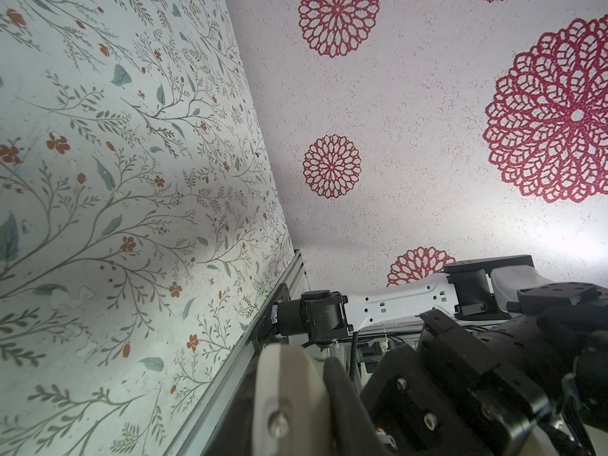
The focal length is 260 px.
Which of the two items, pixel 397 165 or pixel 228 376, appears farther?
pixel 397 165

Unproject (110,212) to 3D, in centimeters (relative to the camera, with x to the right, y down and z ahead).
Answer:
(-18.4, -1.3, 23.5)

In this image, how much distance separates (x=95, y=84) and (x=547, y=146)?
88.9 centimetres

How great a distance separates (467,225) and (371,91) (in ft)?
1.406

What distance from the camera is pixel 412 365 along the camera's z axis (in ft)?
0.525

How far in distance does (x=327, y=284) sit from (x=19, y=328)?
2.402 feet

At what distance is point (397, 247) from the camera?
2.509 feet

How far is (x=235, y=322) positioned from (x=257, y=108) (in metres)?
0.593

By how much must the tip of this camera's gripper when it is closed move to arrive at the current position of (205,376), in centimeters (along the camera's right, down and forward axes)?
(-11.7, 11.9, 21.5)

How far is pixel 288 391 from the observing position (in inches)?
2.64

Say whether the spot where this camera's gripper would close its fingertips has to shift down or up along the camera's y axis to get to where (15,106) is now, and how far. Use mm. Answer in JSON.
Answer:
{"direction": "up", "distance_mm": 135}

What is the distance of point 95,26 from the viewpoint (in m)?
0.261

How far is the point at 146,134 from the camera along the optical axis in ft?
0.986

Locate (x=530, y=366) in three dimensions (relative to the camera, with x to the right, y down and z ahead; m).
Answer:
(0.145, 0.083, 0.171)

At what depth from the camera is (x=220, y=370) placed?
338 mm

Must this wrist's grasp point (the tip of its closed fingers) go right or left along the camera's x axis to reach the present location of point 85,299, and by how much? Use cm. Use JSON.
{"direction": "left", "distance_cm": 17.2}

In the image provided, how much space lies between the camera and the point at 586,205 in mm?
650

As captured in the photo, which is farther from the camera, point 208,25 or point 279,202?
point 279,202

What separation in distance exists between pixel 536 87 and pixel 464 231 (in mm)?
349

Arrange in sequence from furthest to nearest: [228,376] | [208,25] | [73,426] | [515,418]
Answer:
[208,25], [228,376], [73,426], [515,418]

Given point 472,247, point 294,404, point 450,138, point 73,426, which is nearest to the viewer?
point 294,404

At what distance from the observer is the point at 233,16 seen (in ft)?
2.323

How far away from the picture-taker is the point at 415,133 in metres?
0.688

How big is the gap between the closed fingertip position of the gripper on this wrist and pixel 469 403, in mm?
102

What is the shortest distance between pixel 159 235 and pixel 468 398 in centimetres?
30.2

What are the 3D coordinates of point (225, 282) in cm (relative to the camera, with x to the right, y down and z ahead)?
(-12.3, 7.9, 39.3)

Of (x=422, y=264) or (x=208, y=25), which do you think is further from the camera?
(x=422, y=264)
